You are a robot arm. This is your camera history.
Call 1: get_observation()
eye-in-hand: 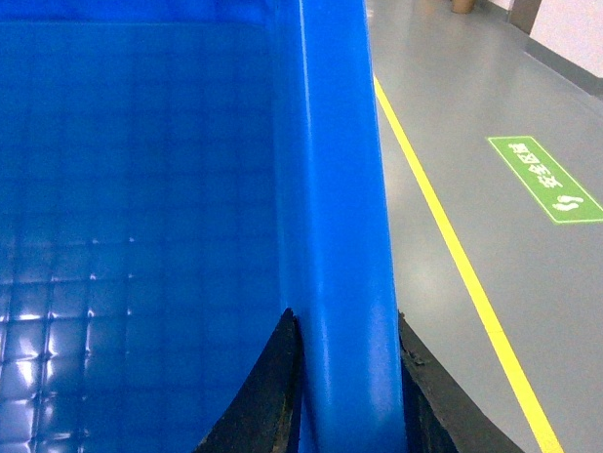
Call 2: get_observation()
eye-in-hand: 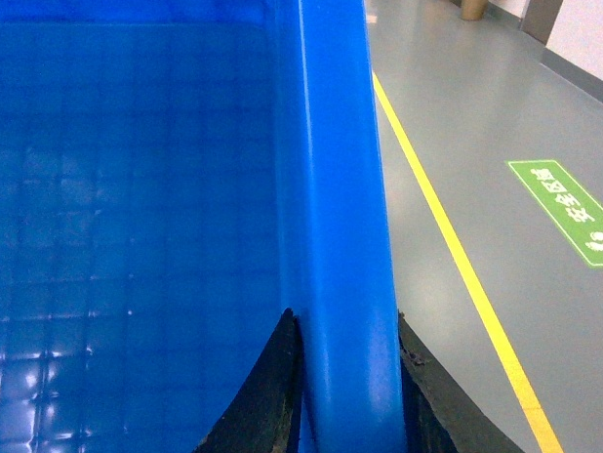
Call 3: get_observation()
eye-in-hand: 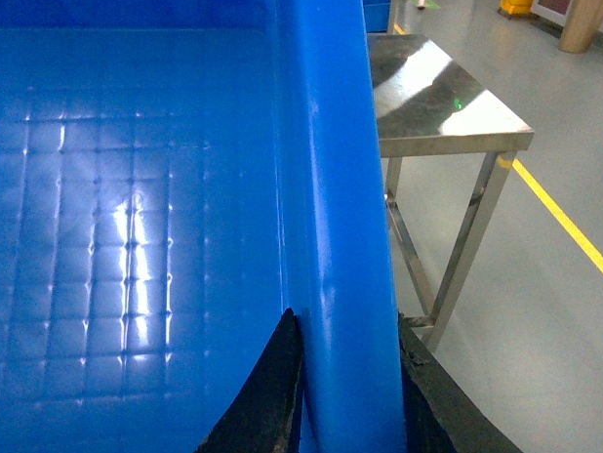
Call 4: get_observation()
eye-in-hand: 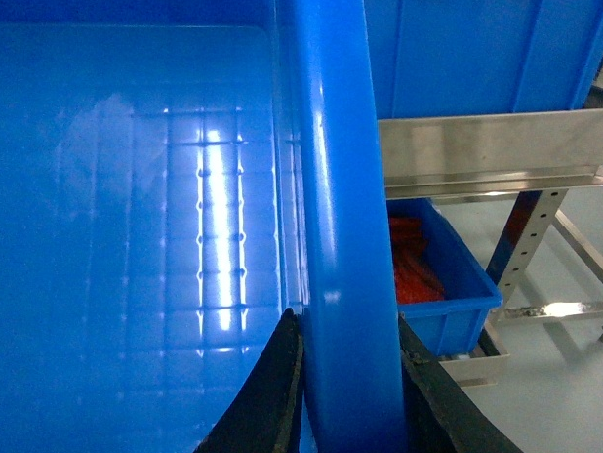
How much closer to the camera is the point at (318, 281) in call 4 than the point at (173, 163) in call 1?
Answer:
16.9 cm.
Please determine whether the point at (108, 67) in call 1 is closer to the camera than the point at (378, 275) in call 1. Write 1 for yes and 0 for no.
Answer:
0
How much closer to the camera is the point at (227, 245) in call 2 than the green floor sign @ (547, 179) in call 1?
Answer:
168.6 cm.
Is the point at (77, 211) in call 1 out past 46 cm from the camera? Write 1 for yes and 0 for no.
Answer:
0
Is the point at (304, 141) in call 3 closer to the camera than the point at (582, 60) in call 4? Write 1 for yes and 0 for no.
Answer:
1
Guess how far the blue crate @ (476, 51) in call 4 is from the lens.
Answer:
~40.3 cm.
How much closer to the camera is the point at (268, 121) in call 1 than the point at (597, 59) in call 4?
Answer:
15.6 cm.
